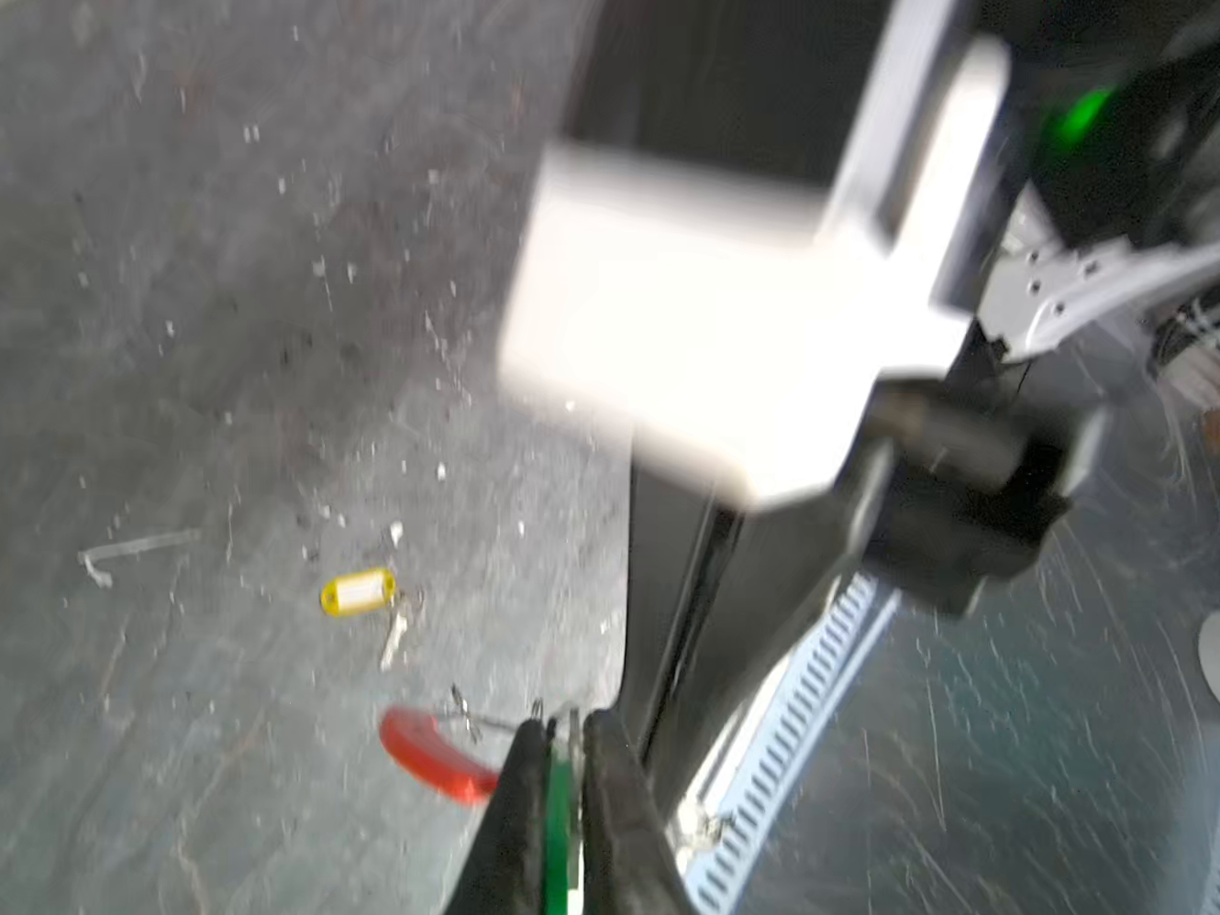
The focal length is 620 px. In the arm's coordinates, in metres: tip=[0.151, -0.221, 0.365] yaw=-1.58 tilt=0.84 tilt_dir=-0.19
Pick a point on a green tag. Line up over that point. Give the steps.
Green tag: at (559, 831)
Spot straight below the gripper: (563, 756)
Error right in the image ≈ -0.004 m
Error up in the image ≈ -0.006 m
Image right, in the arm's axes = (cos(yaw), sin(yaw)) = (cos(-1.58), sin(-1.58)) = (-0.009, -1.000)
Image up, in the arm's axes = (-sin(yaw), cos(yaw)) = (1.000, -0.009)
Move = error right * image right + error up * image up = -0.004 * (-0.009, -1.000) + (-0.006) * (1.000, -0.009) = (-0.006, 0.004) m
New position = tip + move = (0.151, -0.221) + (-0.006, 0.004) = (0.145, -0.217) m
Distance to move = sqrt((-0.006)^2 + 0.004^2) = 0.007 m
Lined up before the move (within 0.02 m)? 0.007 < 0.02, so yes
